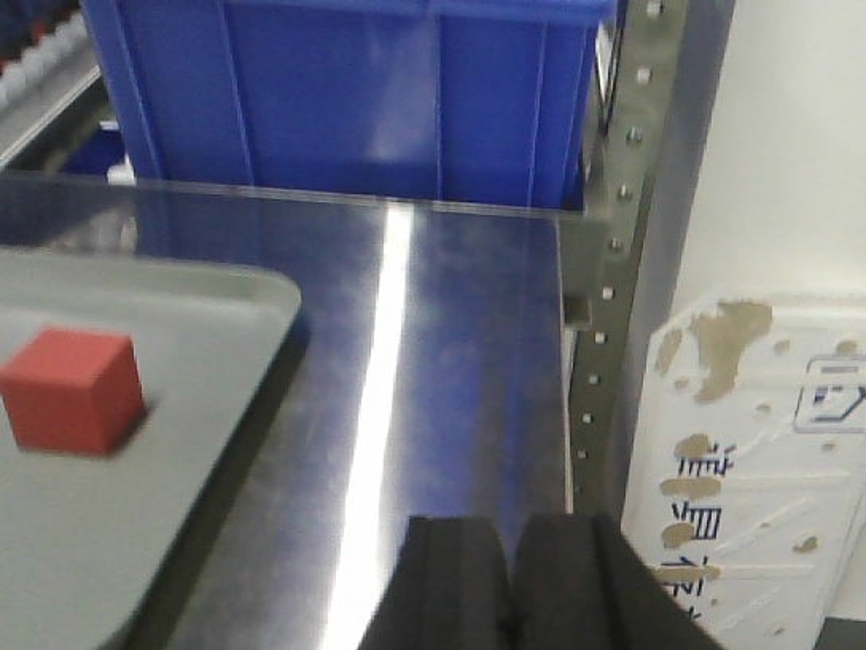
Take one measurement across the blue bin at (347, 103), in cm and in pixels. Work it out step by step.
Real span ≈ 31.8 cm
Endpoints: (113, 103), (585, 103)
Span in the image = 585 - 113 = 472 px
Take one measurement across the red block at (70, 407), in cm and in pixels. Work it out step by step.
Real span ≈ 4.6 cm
Endpoints: (66, 451), (77, 332)
Span in the image = √((77 - 66)² + (451 - 332)²) = 120 px
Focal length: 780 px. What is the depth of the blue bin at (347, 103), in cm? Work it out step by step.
Depth = focal length · real span / span in the image = 780 · 31.8 / 472 = 52.6 cm
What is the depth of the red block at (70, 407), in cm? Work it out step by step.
Depth = focal length · real span / span in the image = 780 · 4.6 / 120 = 29.9 cm
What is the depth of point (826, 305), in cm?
83.7
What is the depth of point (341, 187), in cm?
57.2
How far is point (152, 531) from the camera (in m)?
0.278
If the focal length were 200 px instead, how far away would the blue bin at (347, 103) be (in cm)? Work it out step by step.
Depth = focal length · real span / span in the image = 200 · 31.8 / 472 = 13.5 cm
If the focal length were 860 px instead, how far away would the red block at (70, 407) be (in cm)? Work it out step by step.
Depth = focal length · real span / span in the image = 860 · 4.6 / 120 = 33.0 cm
